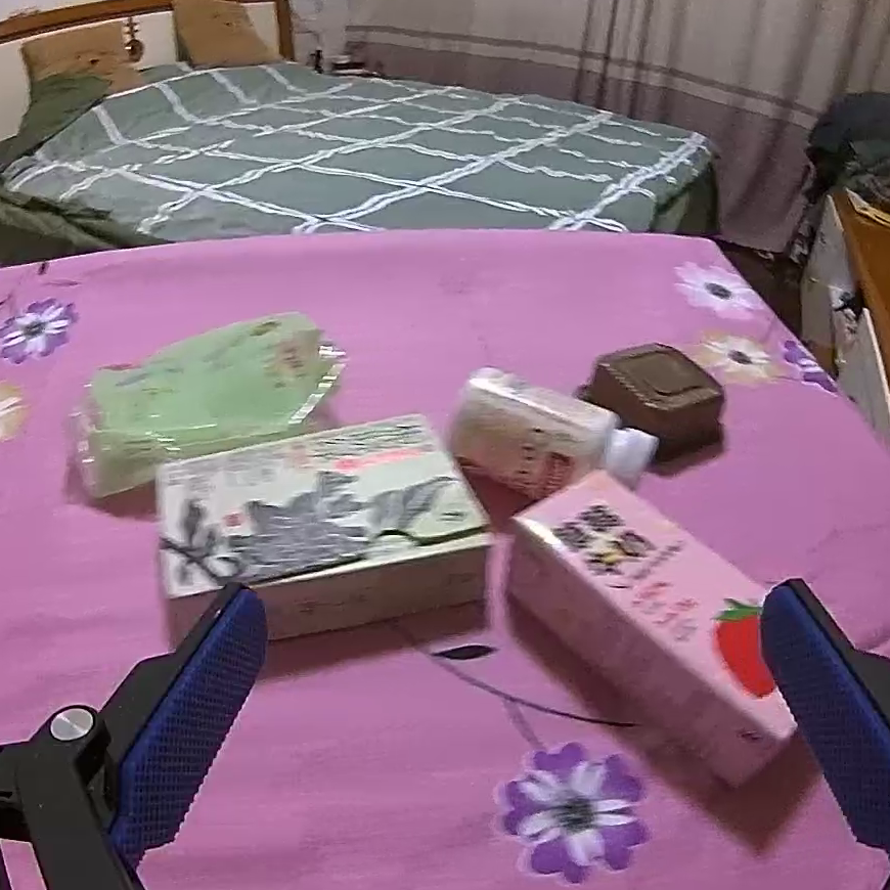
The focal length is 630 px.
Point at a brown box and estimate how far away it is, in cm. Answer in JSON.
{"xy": [656, 386], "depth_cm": 32.2}
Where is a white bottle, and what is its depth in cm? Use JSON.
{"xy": [543, 437], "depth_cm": 25.9}
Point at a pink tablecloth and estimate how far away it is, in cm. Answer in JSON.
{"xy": [347, 820], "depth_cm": 16.2}
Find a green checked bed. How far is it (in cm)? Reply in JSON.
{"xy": [347, 157], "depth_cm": 136.2}
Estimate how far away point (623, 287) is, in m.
0.457
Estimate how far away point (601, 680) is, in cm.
21.4
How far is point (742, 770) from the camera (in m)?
0.172
